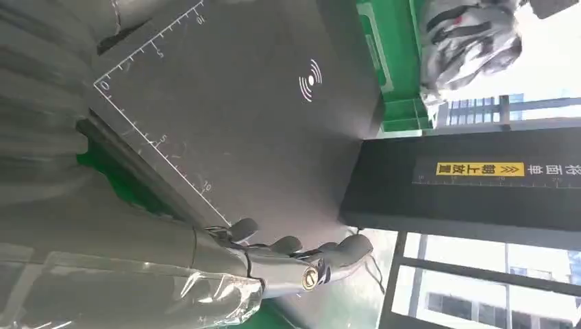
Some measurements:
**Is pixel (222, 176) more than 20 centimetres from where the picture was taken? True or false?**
True

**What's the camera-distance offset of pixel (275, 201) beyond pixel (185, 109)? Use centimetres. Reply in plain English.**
About 9.1 centimetres further away.

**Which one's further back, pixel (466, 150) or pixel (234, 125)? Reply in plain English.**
Pixel (466, 150) is further away.

